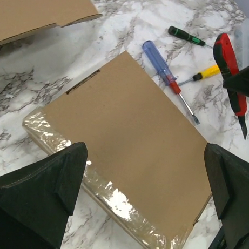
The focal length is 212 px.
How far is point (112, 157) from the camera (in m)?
0.278
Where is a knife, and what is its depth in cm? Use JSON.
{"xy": [231, 70], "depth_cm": 34.1}
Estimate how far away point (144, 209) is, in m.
0.279
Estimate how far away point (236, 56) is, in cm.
54.8
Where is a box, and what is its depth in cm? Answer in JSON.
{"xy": [125, 152], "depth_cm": 28.8}
